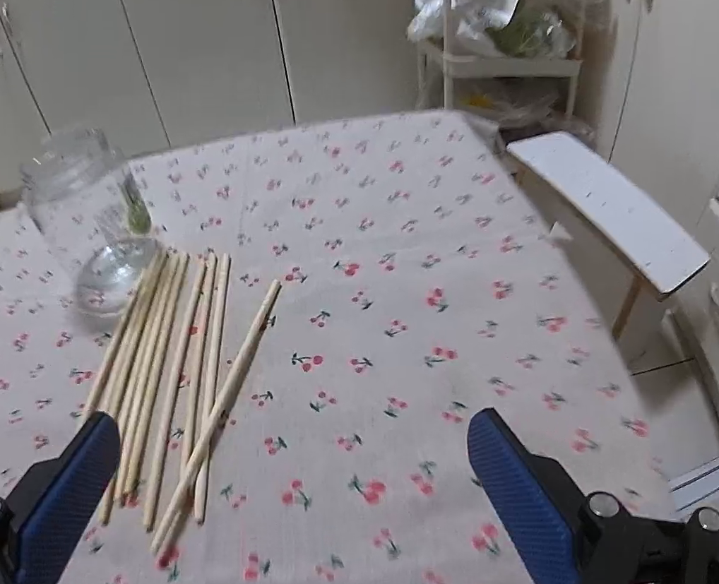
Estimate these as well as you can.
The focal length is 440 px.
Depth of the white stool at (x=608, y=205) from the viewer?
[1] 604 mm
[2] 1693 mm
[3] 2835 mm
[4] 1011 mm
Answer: 1
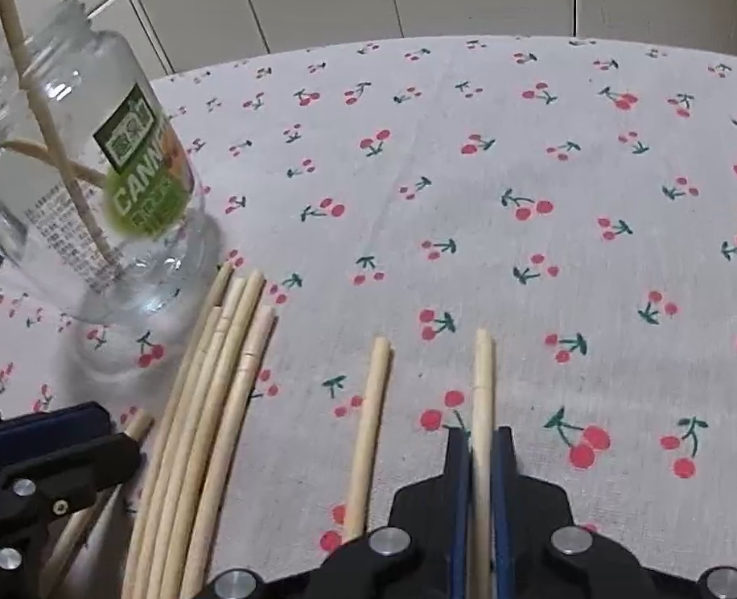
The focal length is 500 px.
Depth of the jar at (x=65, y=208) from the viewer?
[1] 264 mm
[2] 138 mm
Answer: 2
